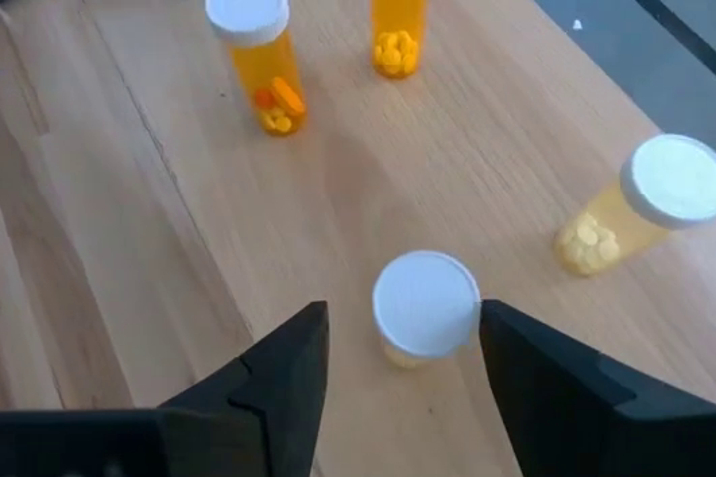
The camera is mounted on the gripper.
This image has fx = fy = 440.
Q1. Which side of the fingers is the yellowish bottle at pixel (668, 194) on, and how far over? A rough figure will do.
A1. right: 7 centimeters

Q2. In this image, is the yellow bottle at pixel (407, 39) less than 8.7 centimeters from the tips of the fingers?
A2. no

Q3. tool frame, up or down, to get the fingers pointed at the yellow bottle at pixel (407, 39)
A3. up

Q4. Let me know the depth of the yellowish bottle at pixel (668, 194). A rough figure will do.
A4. 12 centimeters

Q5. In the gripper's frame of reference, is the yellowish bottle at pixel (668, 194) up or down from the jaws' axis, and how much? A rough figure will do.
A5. up: 3 centimeters

